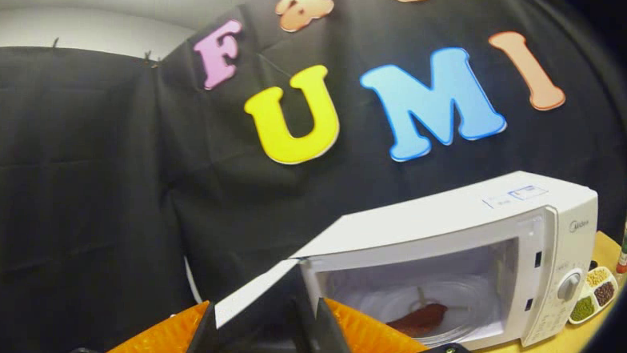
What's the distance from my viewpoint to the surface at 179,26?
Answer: About 200.2 centimeters.
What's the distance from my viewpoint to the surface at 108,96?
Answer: About 86.6 centimeters.
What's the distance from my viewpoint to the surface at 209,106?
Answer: About 96.4 centimeters.
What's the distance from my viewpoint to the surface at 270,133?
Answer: About 85.5 centimeters.
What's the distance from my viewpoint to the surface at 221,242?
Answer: About 90.5 centimeters.
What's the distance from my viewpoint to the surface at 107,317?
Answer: About 58.7 centimeters.
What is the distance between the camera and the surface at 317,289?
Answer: Around 31.4 centimeters.
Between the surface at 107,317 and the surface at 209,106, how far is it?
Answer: Estimated: 103.5 centimeters.
